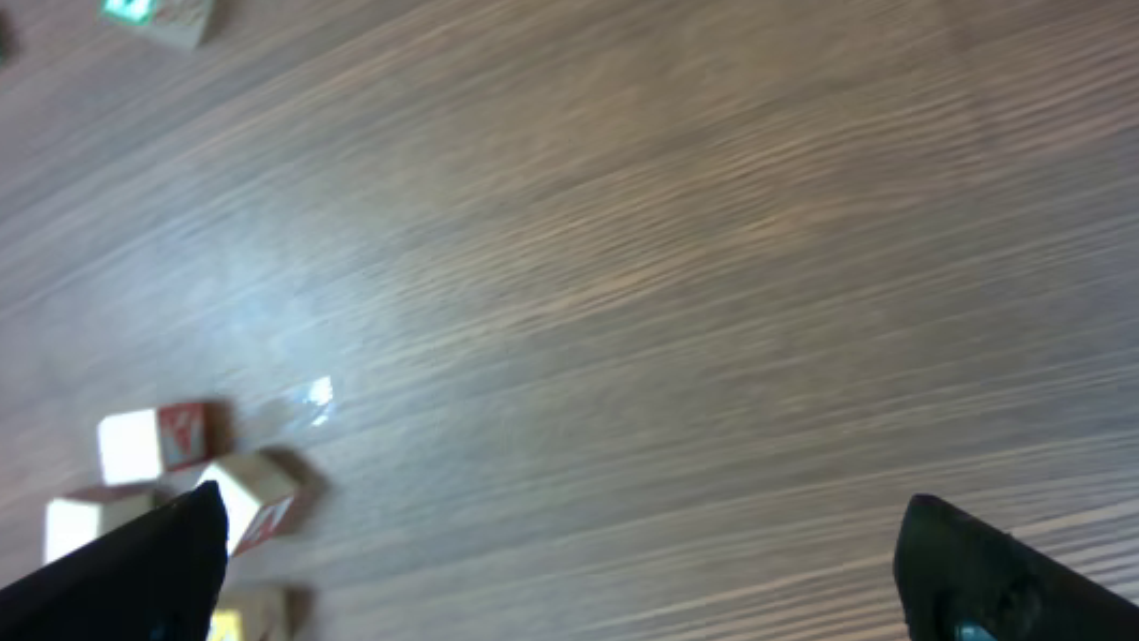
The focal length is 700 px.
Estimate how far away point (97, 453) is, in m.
0.344
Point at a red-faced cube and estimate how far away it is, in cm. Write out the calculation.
Location: (151, 438)
Edge pixels: (149, 411), (159, 474)
Apparent size = sqrt((159 - 149)^2 + (474 - 411)^2) = 64 px
True size: about 2.8 cm
Depth = focal length * true size / apparent size = 700 * 2.8 / 64 = 30.6 cm
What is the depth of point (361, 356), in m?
0.307
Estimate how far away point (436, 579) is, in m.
0.295
